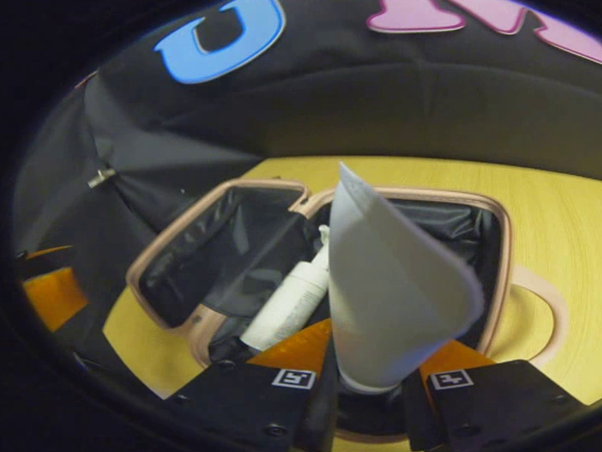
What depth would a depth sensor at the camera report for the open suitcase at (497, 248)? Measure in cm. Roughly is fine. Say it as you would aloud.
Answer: Fourteen centimetres
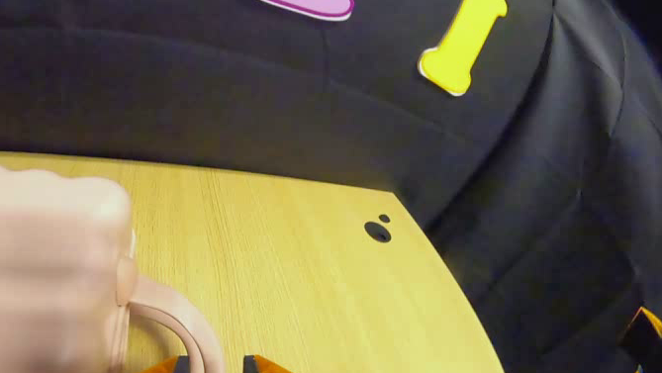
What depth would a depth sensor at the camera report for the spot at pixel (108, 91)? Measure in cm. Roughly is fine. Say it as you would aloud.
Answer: Thirty centimetres
